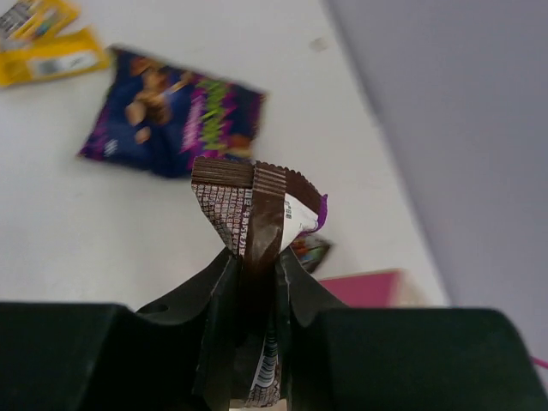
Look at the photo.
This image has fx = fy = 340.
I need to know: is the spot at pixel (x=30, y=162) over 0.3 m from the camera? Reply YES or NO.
YES
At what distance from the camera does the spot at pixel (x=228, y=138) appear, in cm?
43.4 cm
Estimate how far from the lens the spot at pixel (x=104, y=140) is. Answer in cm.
38.3 cm
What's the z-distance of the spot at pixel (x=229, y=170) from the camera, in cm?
13.4 cm
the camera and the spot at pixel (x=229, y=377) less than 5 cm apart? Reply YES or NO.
NO
